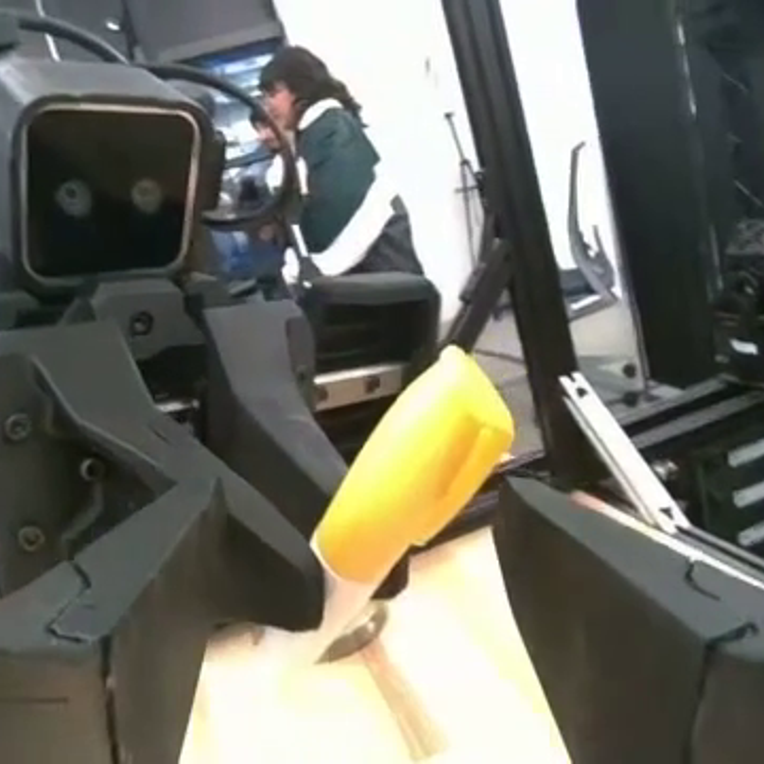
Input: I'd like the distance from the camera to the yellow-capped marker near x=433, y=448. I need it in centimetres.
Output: 8.1 cm
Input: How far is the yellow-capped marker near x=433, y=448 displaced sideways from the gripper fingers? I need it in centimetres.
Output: 0.6 cm to the right
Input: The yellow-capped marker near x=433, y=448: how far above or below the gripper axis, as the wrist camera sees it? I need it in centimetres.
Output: 2.1 cm up
